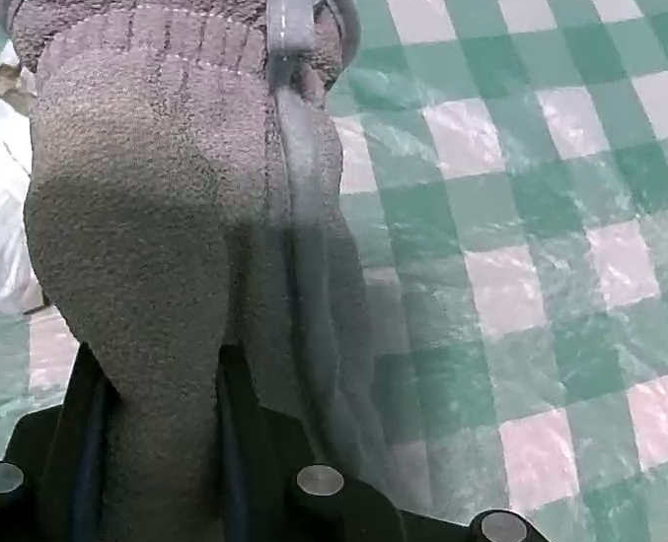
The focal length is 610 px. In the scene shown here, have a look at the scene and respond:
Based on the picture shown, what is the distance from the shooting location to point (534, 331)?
241 millimetres

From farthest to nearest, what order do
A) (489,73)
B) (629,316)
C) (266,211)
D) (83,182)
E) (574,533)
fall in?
(489,73), (629,316), (574,533), (266,211), (83,182)

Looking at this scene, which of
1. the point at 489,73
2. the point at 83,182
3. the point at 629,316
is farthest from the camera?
the point at 489,73

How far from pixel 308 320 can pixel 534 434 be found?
0.138 meters

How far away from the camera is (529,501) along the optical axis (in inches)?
8.51

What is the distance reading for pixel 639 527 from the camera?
0.212m

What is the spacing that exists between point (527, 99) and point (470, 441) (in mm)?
157

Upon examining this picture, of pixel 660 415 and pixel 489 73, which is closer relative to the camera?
pixel 660 415

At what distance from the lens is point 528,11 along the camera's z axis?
11.31 inches

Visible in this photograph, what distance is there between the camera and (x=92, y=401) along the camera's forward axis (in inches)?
3.70

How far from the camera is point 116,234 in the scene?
105 millimetres

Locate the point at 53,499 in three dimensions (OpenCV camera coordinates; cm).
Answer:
(-3.6, 3.2, 7.3)

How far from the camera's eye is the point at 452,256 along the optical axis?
0.820 feet

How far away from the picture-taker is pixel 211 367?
0.109 meters

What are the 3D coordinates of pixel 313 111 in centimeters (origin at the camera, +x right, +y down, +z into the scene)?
(-0.4, -3.6, 13.5)

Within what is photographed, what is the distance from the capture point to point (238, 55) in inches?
4.93

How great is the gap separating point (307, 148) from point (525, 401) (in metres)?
0.152

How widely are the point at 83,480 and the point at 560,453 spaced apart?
0.197m

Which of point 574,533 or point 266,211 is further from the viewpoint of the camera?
point 574,533

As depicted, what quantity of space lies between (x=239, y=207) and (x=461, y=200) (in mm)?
156

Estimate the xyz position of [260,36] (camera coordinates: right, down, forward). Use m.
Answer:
(-0.015, -0.052, 0.127)

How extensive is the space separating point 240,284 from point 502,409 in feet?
0.482

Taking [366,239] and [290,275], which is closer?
[290,275]
